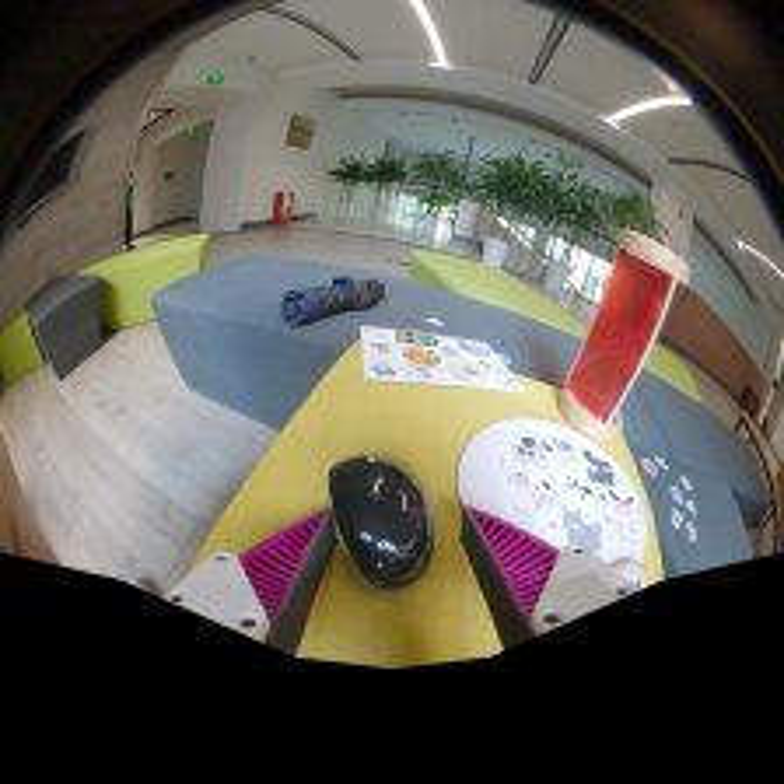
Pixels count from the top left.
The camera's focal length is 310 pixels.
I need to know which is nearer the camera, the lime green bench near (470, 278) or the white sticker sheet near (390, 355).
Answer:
The white sticker sheet.
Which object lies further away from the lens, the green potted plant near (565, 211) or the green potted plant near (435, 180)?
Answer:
The green potted plant near (435, 180).
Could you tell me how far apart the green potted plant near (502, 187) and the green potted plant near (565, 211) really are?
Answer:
34.9 inches.
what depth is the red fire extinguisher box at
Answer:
163.3 inches.
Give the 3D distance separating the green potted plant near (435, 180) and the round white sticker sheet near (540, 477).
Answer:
253.7 inches.
